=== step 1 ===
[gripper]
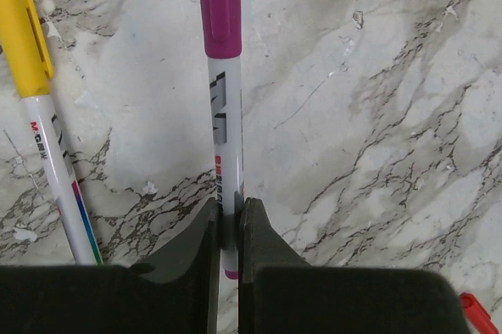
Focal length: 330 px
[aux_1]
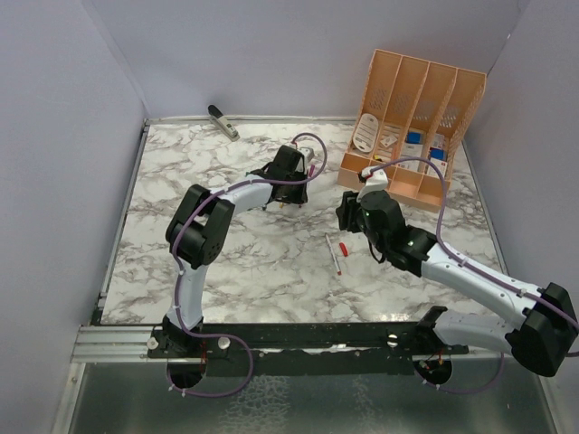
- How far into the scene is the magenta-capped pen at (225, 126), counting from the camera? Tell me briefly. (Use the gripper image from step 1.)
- Its depth is about 10.7 cm.
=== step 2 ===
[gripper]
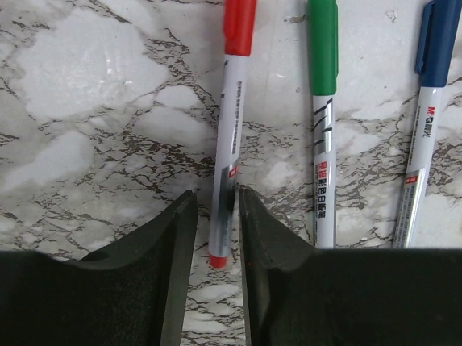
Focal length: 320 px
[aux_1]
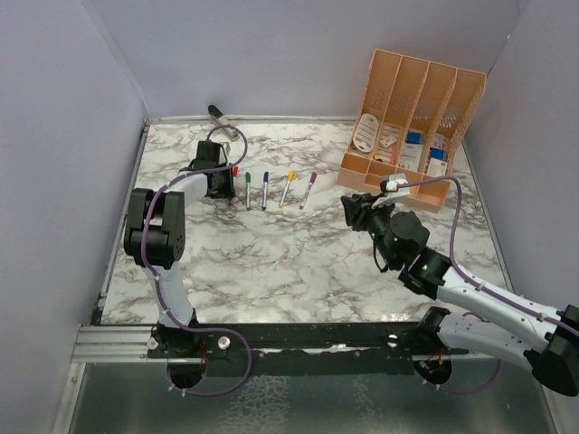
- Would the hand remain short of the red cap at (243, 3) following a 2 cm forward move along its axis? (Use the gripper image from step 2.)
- Yes
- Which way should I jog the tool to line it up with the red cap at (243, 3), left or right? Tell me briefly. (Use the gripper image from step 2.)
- Right, judging by the image.
